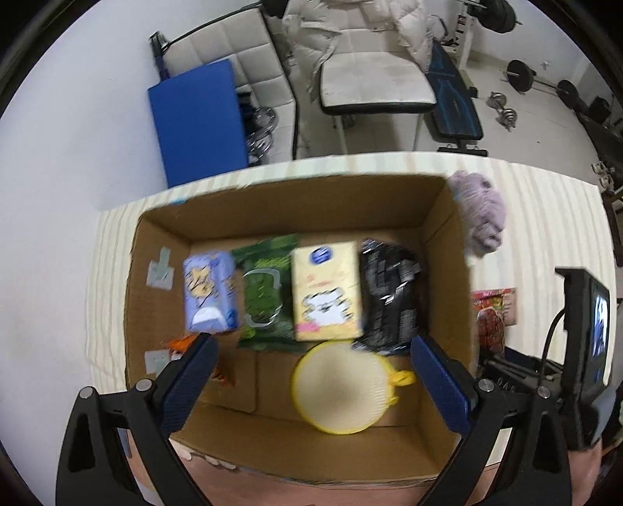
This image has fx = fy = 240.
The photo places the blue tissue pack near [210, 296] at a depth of 258 millimeters.
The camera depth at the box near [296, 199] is 216 millimeters.
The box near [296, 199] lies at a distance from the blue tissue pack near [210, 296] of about 149 millimeters.
